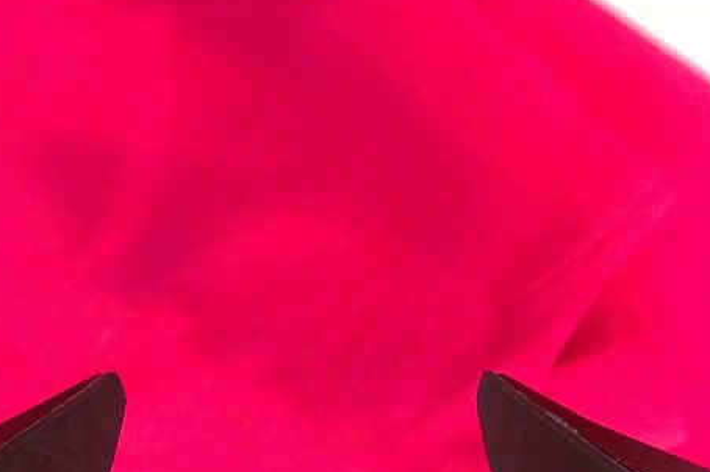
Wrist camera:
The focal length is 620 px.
* **the red cloth located at (293, 178) approach-axis distance ahead of gripper:** 1.8 in
